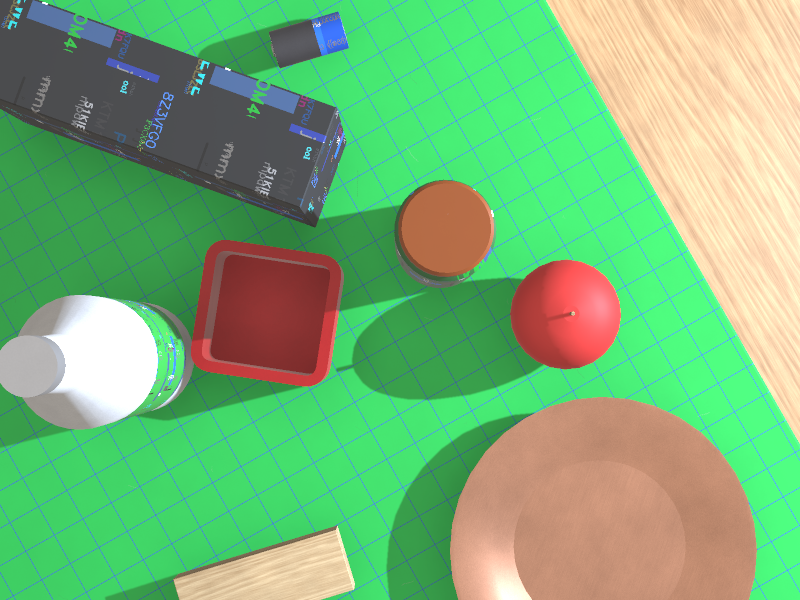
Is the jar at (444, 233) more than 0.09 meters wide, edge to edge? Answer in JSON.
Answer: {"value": false}
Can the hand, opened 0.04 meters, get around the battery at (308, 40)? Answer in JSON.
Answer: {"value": true}
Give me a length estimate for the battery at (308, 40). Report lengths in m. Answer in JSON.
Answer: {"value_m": 0.050}
